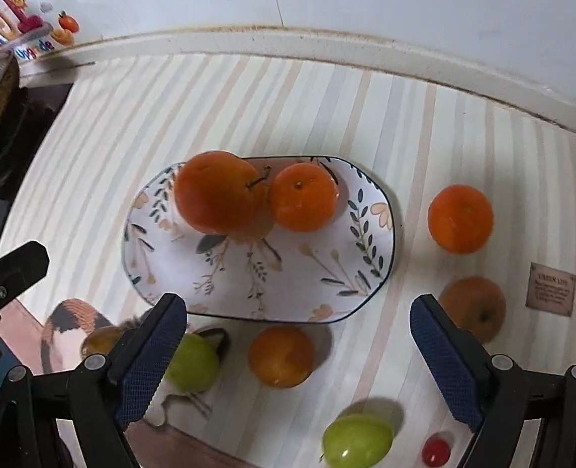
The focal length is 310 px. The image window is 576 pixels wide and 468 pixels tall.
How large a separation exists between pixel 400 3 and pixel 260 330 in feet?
1.217

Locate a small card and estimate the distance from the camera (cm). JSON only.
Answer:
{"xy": [551, 289], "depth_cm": 23.9}

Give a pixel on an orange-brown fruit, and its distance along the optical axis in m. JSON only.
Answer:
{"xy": [280, 357], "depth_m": 0.225}

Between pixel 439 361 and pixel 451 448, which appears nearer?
pixel 439 361

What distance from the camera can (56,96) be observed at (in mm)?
473

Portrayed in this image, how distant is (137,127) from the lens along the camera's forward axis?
1.278 ft

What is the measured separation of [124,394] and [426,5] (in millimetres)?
385

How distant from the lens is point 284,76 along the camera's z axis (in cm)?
37.0

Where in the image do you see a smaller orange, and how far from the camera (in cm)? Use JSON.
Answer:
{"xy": [302, 197], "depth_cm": 25.6}

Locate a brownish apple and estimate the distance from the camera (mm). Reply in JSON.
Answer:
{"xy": [475, 306], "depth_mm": 202}

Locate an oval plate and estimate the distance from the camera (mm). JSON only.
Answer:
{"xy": [365, 274], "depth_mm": 267}

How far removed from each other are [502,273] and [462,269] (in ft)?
0.154

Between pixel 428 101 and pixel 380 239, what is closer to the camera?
pixel 380 239

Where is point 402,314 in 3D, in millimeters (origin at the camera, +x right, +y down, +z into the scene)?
(104, 75, 266)

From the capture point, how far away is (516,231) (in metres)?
0.265

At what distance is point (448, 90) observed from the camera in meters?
0.324

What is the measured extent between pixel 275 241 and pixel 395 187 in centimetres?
13.3

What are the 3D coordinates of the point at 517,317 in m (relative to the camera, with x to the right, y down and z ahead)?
(0.228, 0.088, 0.241)

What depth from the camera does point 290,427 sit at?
25.1cm

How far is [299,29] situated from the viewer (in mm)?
337

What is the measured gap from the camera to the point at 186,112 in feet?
1.246

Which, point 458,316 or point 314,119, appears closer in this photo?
point 458,316
